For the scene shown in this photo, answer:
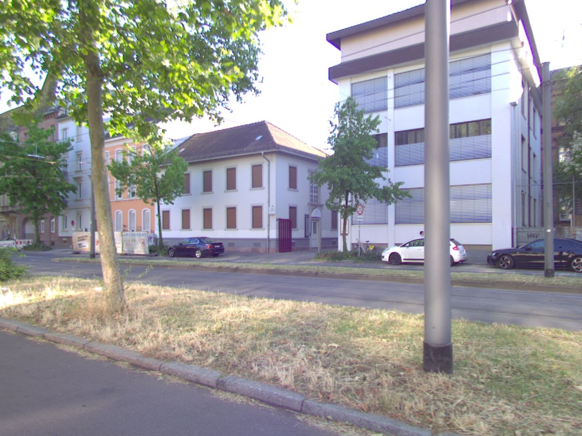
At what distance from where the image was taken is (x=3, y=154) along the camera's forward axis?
44.2m

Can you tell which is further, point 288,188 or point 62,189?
point 62,189

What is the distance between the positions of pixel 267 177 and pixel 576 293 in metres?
25.6

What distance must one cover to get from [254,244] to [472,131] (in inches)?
705

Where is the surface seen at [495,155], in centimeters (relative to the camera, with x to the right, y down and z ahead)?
(1173, -347, 2473)

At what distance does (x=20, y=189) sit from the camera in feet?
144

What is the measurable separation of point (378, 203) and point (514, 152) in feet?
28.0

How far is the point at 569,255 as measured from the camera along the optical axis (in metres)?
17.8

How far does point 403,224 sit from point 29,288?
22.1m

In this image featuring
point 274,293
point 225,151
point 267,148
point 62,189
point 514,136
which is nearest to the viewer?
point 274,293

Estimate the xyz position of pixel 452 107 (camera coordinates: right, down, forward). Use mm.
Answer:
(1507, -1004, 4026)

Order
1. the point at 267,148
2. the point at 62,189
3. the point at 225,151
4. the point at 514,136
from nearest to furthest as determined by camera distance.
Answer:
1. the point at 514,136
2. the point at 267,148
3. the point at 225,151
4. the point at 62,189

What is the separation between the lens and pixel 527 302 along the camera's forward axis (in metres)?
9.28

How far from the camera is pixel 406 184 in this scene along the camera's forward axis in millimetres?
27724

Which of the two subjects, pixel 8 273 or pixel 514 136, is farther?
pixel 514 136

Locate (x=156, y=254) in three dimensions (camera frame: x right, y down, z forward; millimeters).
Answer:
(-10568, 2778, 33961)

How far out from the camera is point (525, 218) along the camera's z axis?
1202 inches

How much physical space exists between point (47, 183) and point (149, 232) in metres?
12.2

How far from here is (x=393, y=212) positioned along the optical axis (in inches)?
1108

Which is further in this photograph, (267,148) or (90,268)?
(267,148)

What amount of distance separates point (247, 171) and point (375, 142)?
46.0 feet

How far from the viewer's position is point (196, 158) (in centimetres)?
3885

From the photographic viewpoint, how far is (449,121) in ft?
12.7
